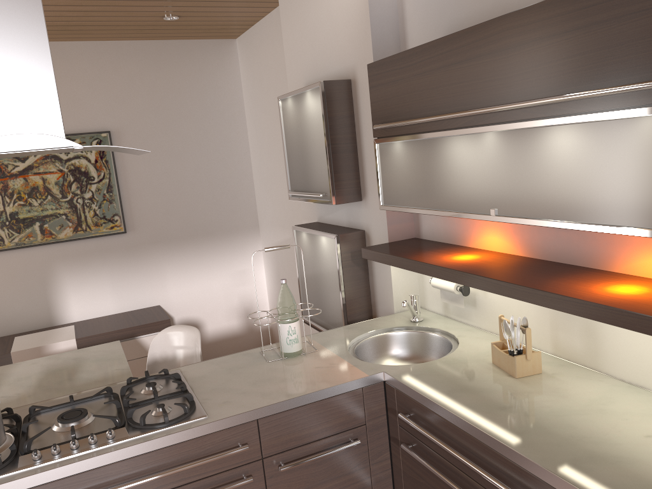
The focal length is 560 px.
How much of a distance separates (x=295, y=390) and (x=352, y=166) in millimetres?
1252

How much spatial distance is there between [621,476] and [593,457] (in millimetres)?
91

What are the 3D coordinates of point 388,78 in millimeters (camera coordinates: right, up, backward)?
(241, 636, -2166)

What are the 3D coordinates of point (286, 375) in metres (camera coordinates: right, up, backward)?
(-0.15, -0.49, -2.12)

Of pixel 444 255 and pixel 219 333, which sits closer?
pixel 444 255

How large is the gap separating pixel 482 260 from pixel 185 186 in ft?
10.3

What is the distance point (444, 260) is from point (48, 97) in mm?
1456

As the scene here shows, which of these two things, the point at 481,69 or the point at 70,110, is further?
the point at 70,110

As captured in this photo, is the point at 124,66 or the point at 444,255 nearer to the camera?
the point at 444,255

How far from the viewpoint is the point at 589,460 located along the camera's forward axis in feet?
4.58

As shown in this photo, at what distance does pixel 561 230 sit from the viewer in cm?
192

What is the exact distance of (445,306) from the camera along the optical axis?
103 inches

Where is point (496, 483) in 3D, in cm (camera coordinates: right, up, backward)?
(46, -64, -151)

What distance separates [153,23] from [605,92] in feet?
11.2

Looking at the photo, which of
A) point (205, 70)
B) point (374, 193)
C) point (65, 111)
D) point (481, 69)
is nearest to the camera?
point (481, 69)

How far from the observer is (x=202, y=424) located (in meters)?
1.80

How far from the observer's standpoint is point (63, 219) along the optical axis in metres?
4.29

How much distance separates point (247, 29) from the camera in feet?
14.4

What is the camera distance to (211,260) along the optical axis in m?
4.82

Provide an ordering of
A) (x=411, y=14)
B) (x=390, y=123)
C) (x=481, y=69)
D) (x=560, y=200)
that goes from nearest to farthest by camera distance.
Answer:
(x=560, y=200)
(x=481, y=69)
(x=390, y=123)
(x=411, y=14)

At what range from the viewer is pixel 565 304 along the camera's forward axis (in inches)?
61.9

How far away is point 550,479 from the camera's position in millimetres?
1367

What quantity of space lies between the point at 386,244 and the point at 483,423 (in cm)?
117
